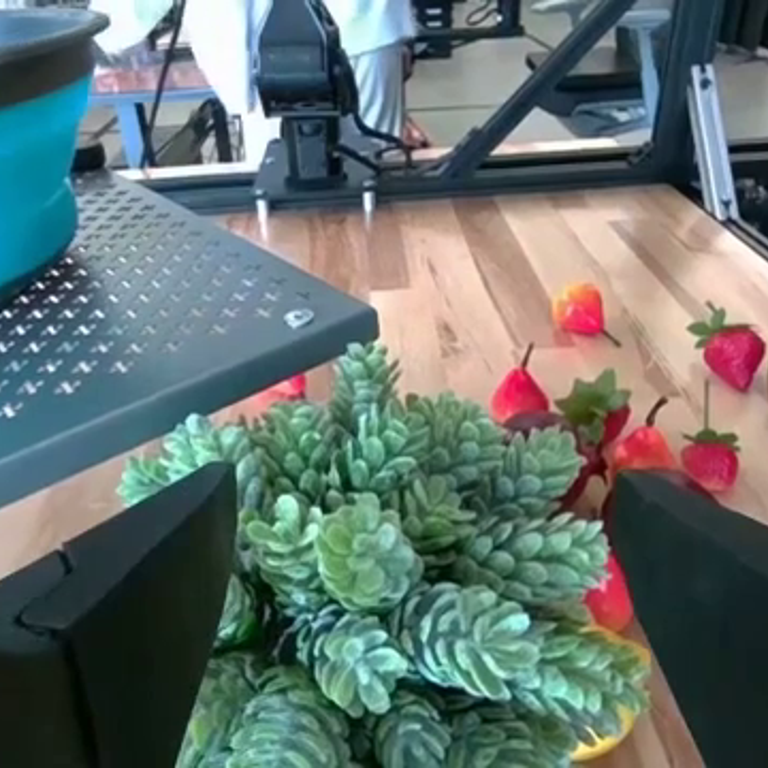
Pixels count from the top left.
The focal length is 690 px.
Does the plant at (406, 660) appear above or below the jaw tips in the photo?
below
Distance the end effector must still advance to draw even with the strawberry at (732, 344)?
~0.300 m
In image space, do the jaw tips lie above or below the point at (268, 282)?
below
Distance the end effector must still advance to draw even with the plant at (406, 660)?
~0.012 m
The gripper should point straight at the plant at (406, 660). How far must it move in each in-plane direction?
0.002 m left, then 0.040 m down
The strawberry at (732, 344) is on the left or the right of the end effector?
right
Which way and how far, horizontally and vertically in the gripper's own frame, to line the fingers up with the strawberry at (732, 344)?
0.209 m right, then 0.059 m down
